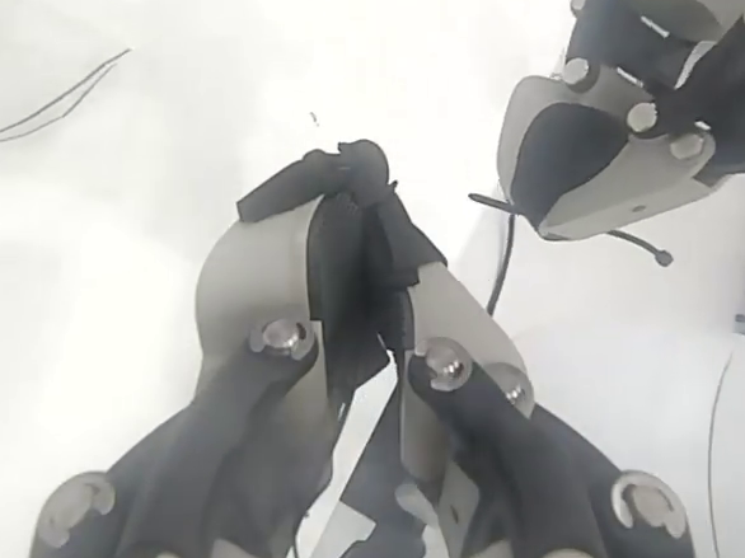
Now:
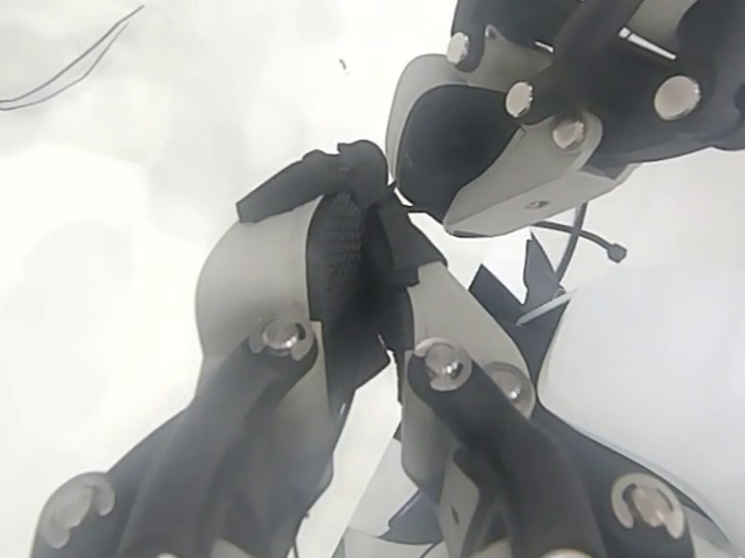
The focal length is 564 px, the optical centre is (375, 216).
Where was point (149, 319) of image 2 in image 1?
[114, 364]
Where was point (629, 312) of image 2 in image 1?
[568, 361]
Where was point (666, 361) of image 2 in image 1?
[604, 408]
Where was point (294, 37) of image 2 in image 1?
[273, 89]
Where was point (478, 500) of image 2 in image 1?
on the gripper
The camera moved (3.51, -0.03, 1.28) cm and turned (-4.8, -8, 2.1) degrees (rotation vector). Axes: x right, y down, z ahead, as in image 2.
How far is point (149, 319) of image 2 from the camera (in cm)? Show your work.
Match in image 1: (114, 364)
Lens distortion: small
Corrected for the turn = (114, 364) rotated by (4.8, 8, -2.1) degrees = (212, 316)
Shift in x = 212 - 149 = 63 px
Pixels from centre = 212 - 375 = -163 px
Depth = (focal length · move right - pixels from centre · move ahead) / shift = (564 · 3.51 - (-163) · 1.28) / 63 = (1979.64 - (-208.64)) / 63 = 2188.28 / 63 = 34.7 cm
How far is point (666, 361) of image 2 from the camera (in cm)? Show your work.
Match in image 1: (604, 408)
Lens distortion: small
Corrected for the turn = (604, 408) rotated by (4.8, 8, -2.1) degrees = (701, 358)
Shift in x = 701 - 666 = 35 px
Pixels from centre = 701 - 375 = 326 px
Depth = (focal length · move right - pixels from centre · move ahead) / shift = (564 · 3.51 - 326 · 1.28) / 35 = (1979.64 - 417.28) / 35 = 1562.36 / 35 = 44.6 cm
